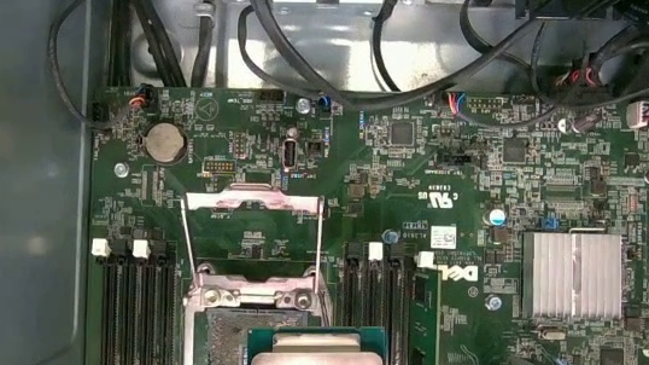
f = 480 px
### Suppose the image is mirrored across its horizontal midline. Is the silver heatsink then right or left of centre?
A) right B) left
A

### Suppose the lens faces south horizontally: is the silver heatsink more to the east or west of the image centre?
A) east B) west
B

